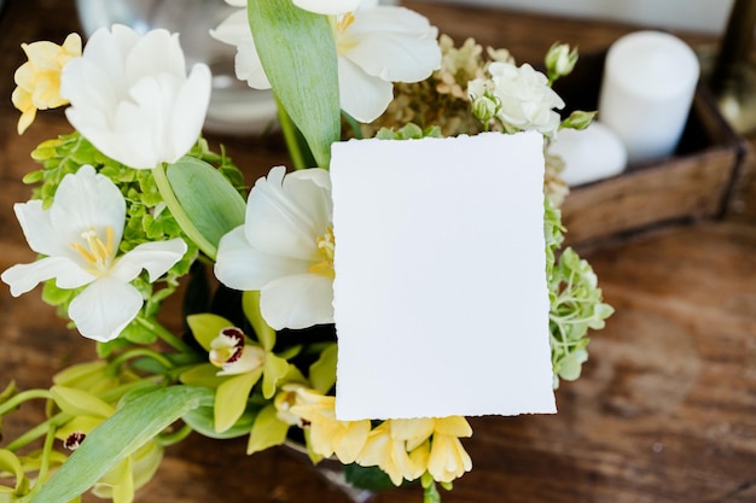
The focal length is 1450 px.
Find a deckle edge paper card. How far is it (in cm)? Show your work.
Position in the image: (440, 276)
Endpoints: (437, 139), (442, 416)
Apparent span = sqrt((442 - 437)^2 + (416 - 139)^2) = 277 px
Actual span: about 16.0 cm
Distance from the camera = focal length * actual span / apparent span = 1450 * 16.0 / 277 = 83.8 cm
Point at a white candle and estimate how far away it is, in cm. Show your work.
Position in the image: (647, 93)
Endpoints: (641, 162), (653, 31)
Apparent span = sqrt((653 - 641)^2 + (162 - 31)^2) = 132 px
Actual span: about 10.7 cm
Distance from the camera = focal length * actual span / apparent span = 1450 * 10.7 / 132 = 117.5 cm
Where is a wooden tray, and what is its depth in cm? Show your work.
Position in the image: (658, 179)
Endpoints: (567, 198), (743, 152)
Apparent span = sqrt((743 - 567)^2 + (198 - 152)^2) = 182 px
Actual span: about 15.1 cm
Distance from the camera = focal length * actual span / apparent span = 1450 * 15.1 / 182 = 120.3 cm
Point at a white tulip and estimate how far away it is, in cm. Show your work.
Position in the image: (284, 249)
Endpoints: (280, 328), (284, 169)
Apparent span = sqrt((284 - 280)^2 + (328 - 169)^2) = 159 px
Actual span: about 9.7 cm
Distance from the camera = focal length * actual span / apparent span = 1450 * 9.7 / 159 = 88.5 cm
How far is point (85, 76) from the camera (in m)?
0.763
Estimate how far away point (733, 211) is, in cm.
125.8
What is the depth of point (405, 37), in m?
0.915
